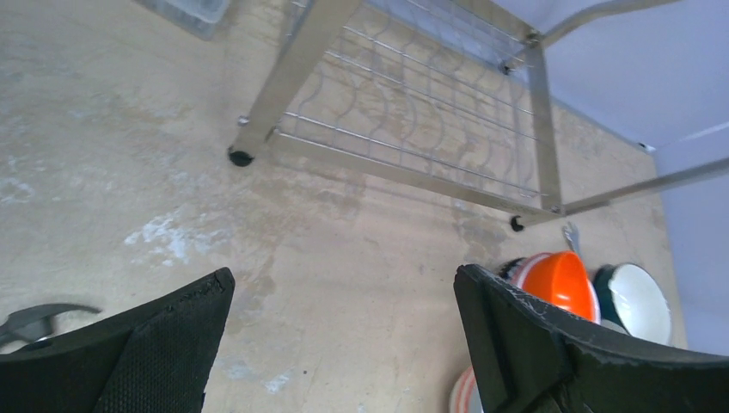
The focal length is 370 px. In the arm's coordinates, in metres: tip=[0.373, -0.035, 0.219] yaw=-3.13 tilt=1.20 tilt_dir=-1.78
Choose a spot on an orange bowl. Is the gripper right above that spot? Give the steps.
Orange bowl: pixel (555, 281)
Spot straight below the gripper: (242, 302)
Gap right in the image ≈ 0.256 m
Gap up in the image ≈ 0.021 m
Image right, in the arm's axes = (cos(yaw), sin(yaw)) = (cos(-3.13), sin(-3.13)) = (-1.000, -0.012)
Image up, in the arm's axes = (-sin(yaw), cos(yaw)) = (0.012, -1.000)
Move = gap right × image right + gap up × image up = 0.256 × (-1.000, -0.012) + 0.021 × (0.012, -1.000) = (-0.256, -0.024) m
Goal = tip + move = (0.373, -0.035) + (-0.256, -0.024) = (0.117, -0.059) m
Length of the move = √((-0.256)² + (-0.024)²) = 0.257 m
Lined up (within 0.02 m)? 0.257 ≥ 0.02, so no
